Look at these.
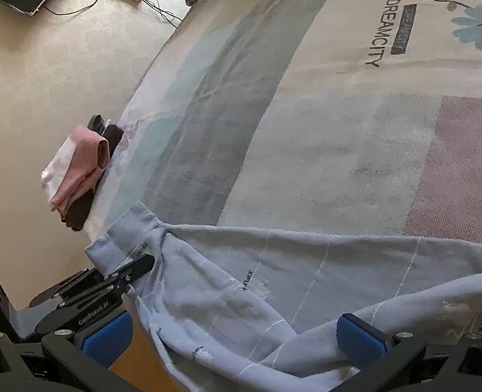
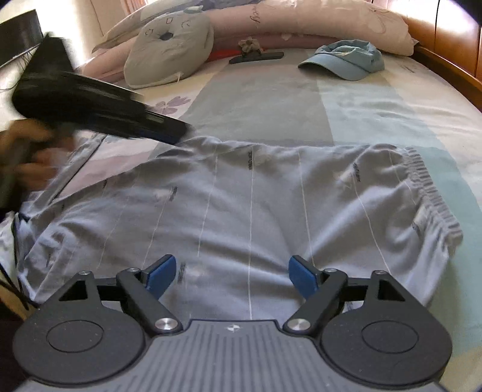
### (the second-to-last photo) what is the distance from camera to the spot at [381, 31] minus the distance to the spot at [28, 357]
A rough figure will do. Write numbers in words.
Seventeen centimetres

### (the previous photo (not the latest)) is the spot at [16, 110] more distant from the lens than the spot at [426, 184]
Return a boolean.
True

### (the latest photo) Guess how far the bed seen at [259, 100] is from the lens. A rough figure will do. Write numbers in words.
Thirty-four centimetres

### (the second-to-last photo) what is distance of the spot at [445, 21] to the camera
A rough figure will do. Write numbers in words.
Nineteen centimetres

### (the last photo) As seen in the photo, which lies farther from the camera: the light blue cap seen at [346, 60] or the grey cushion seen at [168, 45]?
The grey cushion

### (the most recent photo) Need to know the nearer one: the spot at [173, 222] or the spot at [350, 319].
The spot at [350, 319]

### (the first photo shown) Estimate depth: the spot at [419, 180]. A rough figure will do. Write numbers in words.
Sixteen centimetres

